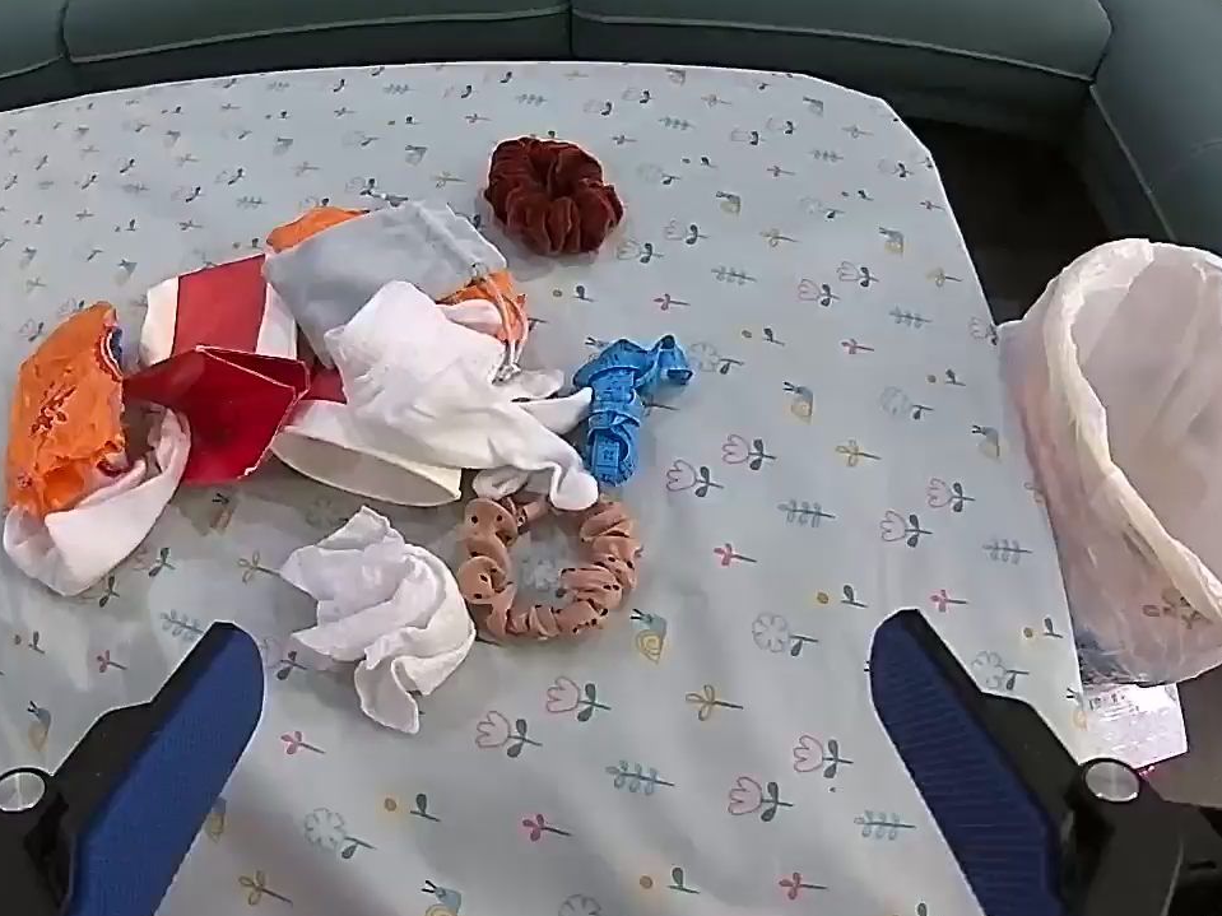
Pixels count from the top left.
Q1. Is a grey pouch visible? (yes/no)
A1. yes

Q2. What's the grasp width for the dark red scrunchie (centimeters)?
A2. About 7.6 centimeters, judging by the image.

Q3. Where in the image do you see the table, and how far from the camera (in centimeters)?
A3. [687, 845], 25.0 centimeters

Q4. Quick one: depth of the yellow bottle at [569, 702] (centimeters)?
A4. I can't find the yellow bottle in this picture.

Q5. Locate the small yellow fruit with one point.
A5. I don't see the small yellow fruit anywhere in the frame.

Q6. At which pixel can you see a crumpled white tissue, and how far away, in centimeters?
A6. [388, 615], 27.1 centimeters

